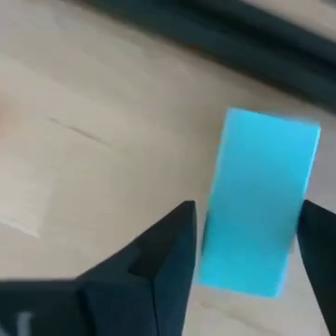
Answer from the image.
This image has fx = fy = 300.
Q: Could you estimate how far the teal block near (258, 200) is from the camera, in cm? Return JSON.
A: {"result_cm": 9}
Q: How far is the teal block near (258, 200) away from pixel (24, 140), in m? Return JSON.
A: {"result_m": 0.11}
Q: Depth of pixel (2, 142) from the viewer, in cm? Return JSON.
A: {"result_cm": 14}
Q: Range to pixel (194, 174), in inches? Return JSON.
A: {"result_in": 5}
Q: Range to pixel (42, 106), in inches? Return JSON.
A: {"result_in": 5}
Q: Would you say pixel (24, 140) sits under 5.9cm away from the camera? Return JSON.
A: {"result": false}
